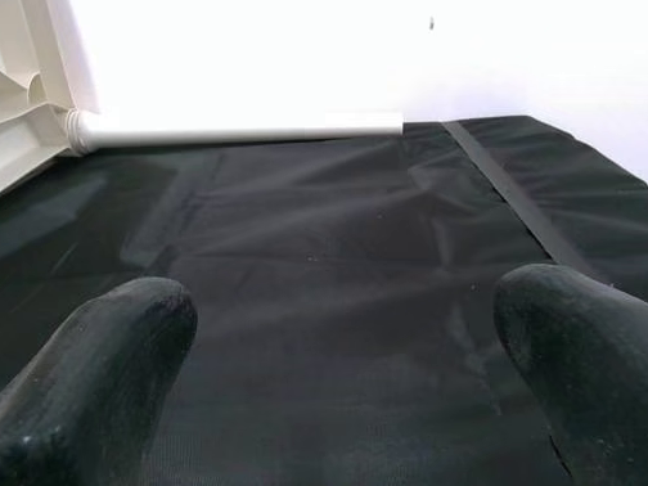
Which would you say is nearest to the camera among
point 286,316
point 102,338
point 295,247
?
point 102,338

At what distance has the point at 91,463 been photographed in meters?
0.062

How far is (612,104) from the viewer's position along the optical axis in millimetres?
576

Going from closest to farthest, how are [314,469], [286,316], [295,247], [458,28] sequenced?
[314,469], [286,316], [295,247], [458,28]

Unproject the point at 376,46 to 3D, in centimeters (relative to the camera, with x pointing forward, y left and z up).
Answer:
(55.9, -5.5, 21.0)

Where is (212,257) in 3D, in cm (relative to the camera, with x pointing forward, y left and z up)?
(34.2, 7.3, -1.0)

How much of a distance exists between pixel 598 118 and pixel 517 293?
57.5cm

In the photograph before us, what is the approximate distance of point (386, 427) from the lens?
0.203 m

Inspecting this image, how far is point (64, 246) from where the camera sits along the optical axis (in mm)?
363

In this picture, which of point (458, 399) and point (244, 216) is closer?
point (458, 399)

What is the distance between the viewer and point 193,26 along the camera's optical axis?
557 mm

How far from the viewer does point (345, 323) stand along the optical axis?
268 mm

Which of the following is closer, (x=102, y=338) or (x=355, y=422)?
(x=102, y=338)

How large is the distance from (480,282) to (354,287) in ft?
0.235

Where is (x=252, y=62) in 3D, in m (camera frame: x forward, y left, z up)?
(0.570, 0.078, 0.198)

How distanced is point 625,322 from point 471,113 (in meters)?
0.549

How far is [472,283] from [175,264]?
18.4 cm

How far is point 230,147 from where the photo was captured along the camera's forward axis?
56.2 centimetres

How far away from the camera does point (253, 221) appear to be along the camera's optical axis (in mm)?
392

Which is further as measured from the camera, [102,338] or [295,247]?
[295,247]

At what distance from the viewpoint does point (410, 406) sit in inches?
8.37

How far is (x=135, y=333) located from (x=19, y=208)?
0.428m

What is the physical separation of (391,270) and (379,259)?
0.055 feet
